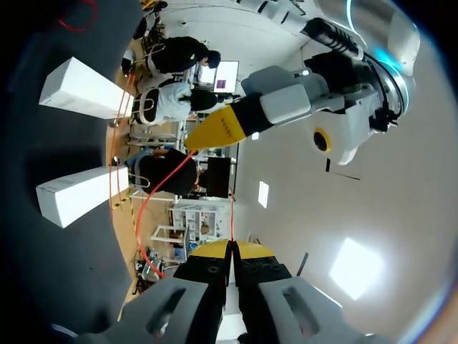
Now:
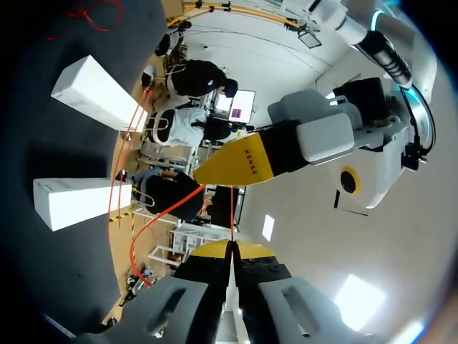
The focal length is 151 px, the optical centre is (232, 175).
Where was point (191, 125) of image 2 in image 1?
[177, 100]
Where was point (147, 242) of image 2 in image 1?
[148, 224]
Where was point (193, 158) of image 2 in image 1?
[182, 133]
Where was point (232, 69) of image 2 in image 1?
[214, 40]
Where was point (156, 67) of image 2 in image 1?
[135, 50]
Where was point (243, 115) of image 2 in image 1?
[228, 85]
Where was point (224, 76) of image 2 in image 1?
[205, 48]
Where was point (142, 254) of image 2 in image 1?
[145, 237]
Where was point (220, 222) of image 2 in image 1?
[216, 193]
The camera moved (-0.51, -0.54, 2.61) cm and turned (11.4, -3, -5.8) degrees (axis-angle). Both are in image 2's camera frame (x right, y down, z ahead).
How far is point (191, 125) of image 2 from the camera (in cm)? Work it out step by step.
Same point in image 1: (177, 100)
Lens distortion: too large to triangulate
Depth by eye ≈ 119.8 cm
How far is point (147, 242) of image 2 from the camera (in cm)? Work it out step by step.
Same point in image 1: (148, 224)
Lens distortion: too large to triangulate
Depth by eye ≈ 230.0 cm
